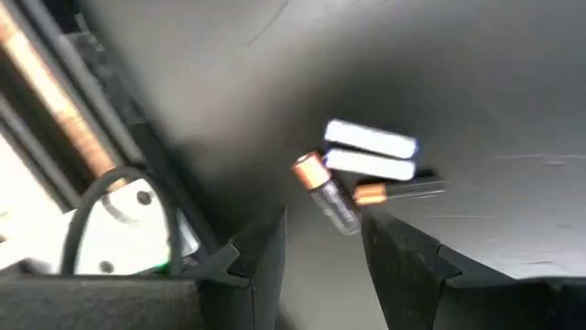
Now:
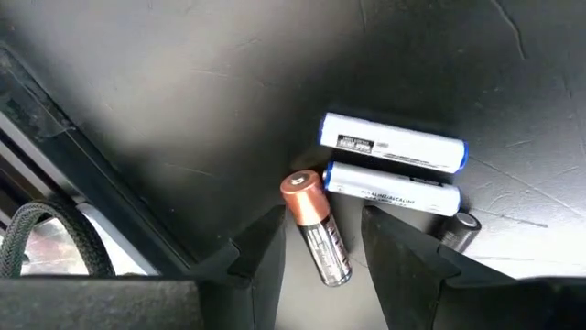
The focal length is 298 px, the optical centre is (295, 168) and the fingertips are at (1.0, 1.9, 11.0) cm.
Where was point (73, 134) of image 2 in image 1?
[145, 126]
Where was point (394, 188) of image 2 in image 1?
[371, 164]
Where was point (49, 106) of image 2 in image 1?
[131, 104]
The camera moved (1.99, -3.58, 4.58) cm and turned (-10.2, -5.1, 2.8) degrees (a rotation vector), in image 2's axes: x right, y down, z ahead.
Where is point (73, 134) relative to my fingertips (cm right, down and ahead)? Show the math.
In image 1: (145, 126)
Lens distortion: small
With the camera's turn undone = (145, 126) rotated by (10.2, 5.1, -2.8) degrees = (169, 80)
Disparity in x = 169 − 73 = 96 px
Pixels from centre = 169 − 295 = -126 px
Depth = (focal length × move right − pixels from centre × move ahead) / disparity = (298 × 1.99 − (-126) × 4.58) / 96 = (593.02 − (-577.08)) / 96 = 1170.1 / 96 = 12.2 cm
Right of the camera = (x − centre x) × depth / focal length = (73 − 295) × 12.2 / 298 = -9.1 cm
Down from the camera = (y − centre y) × depth / focal length = (134 − 168) × 12.2 / 298 = -1.4 cm
Offset = (right, down, depth) − fingertips = (-9.1, -1.4, 12.2) − (1.0, 1.9, 11.0) = (-10.1, -3.3, 1.2) cm
Is that point where the fingertips would close? no
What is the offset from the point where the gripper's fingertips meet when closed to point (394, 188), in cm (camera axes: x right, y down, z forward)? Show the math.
In image 1: (371, 164)
Lens distortion: small
With the camera's turn undone = (371, 164) rotated by (10.2, 5.1, -2.8) degrees = (400, 105)
Disparity in y = 105 − 188 = -83 px
Pixels from centre = 105 − 168 = -63 px
Depth = (focal length × move down − pixels from centre × move ahead) / disparity = (298 × (-3.58) − (-63) × 4.58) / (-83) = (-1066.84 − (-288.54)) / (-83) = -778.3 / (-83) = 9.4 cm
Right of the camera = (x − centre x) × depth / focal length = (394 − 295) × 9.4 / 298 = 3.1 cm
Down from the camera = (y − centre y) × depth / focal length = (188 − 168) × 9.4 / 298 = 0.6 cm
Offset = (right, down, depth) − fingertips = (3.1, 0.6, 9.4) − (1.0, 1.9, 11.0) = (2.1, -1.3, -1.6) cm
Is that point where the fingertips would close? maybe
